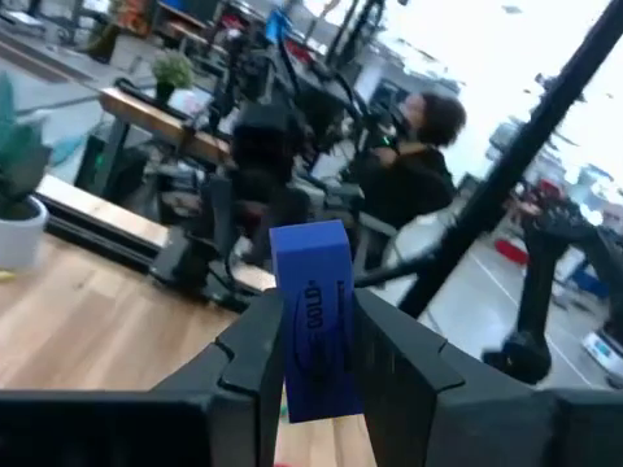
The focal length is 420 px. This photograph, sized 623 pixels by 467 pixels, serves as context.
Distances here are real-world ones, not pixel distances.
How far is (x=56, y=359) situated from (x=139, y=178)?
6.820ft

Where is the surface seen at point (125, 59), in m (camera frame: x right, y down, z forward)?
(-2.256, -2.112, 4.932)

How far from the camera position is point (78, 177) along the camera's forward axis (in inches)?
79.10

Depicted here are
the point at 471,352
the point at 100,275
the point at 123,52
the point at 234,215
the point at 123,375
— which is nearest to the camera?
the point at 234,215

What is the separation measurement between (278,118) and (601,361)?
5.68m

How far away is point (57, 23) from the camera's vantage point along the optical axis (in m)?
4.75

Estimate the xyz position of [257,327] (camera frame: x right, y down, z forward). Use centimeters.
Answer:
(-1.0, 1.8, 7.9)

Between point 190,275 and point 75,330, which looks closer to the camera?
point 75,330

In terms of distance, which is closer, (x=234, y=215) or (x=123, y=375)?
(x=234, y=215)

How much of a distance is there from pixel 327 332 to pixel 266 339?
0.095 ft

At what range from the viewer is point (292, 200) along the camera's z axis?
14.80 inches

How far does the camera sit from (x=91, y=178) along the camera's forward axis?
190.8 centimetres

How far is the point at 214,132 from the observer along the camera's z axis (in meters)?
1.75

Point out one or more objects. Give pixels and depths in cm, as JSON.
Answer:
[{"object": "block eraser", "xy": [313, 318], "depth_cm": 10.1}]

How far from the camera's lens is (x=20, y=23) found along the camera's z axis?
462.2 cm

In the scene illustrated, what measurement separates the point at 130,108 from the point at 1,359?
1386 millimetres

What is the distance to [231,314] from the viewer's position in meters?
0.72

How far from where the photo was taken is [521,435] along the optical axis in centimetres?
4.1
